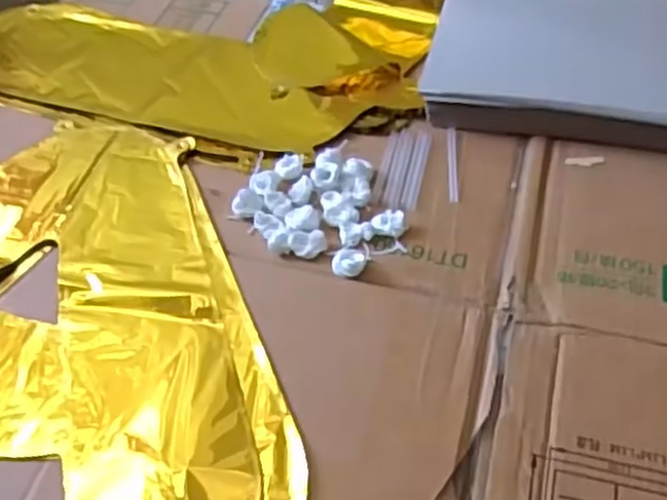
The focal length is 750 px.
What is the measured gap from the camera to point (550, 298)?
0.489 metres

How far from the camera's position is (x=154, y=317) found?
478 millimetres

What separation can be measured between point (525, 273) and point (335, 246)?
0.421 feet

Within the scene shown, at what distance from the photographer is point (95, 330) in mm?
474

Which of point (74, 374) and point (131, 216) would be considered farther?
point (131, 216)

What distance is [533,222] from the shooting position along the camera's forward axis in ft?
1.771

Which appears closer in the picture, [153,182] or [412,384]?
[412,384]

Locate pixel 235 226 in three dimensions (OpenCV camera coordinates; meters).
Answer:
(-0.071, -0.016, 0.538)

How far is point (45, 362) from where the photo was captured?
0.459m

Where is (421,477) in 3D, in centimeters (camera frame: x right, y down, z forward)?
(4.9, 12.7, 40.8)

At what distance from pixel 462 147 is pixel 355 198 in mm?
106

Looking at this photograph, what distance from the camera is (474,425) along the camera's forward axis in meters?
0.430

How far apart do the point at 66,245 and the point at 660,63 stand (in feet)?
1.547

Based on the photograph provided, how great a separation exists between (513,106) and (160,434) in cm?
36.4

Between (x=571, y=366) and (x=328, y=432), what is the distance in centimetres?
15.3

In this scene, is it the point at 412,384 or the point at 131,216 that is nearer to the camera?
the point at 412,384

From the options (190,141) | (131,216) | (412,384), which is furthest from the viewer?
(190,141)

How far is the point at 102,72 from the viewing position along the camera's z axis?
675mm

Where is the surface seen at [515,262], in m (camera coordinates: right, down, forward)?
(0.122, 0.009, 0.511)

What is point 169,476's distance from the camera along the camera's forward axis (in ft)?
1.328

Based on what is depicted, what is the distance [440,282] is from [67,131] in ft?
1.102

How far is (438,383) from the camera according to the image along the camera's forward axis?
448 mm

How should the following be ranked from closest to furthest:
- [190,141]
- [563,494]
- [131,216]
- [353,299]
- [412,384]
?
[563,494], [412,384], [353,299], [131,216], [190,141]
